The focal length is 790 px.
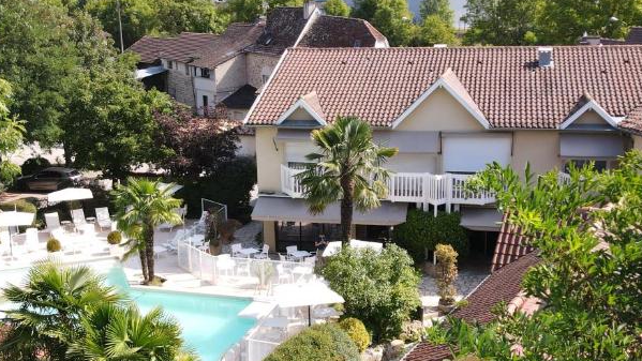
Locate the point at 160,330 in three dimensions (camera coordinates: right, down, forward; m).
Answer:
(-3.03, 2.83, 14.81)

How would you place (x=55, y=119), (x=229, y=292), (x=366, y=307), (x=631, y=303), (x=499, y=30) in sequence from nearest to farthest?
(x=631, y=303)
(x=366, y=307)
(x=229, y=292)
(x=55, y=119)
(x=499, y=30)

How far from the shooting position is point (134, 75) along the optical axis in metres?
53.5

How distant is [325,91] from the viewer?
3288cm

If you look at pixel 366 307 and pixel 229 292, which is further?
pixel 229 292

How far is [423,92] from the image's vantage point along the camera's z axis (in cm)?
3057

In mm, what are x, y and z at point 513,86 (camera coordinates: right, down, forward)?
(7790, -3796, 31939)

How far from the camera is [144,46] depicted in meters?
73.7

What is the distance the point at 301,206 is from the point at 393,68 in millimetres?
7425

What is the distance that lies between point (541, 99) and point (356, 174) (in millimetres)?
9873

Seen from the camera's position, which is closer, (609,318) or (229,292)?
(609,318)

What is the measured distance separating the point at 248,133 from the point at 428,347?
88.5ft

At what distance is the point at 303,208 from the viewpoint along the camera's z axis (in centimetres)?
3123

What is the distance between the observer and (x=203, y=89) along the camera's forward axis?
60.6 metres

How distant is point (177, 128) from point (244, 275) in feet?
36.7

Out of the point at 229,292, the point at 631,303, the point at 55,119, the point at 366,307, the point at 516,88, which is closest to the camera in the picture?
the point at 631,303

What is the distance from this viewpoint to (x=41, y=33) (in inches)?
1693

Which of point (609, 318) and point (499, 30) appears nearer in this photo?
point (609, 318)

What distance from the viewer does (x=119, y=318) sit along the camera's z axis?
14.5 m

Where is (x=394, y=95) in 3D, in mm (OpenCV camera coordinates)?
(2995, -3411, 32025)

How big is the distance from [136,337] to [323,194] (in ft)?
37.1

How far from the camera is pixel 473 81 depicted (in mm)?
32515

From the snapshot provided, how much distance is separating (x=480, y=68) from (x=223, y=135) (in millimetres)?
12226
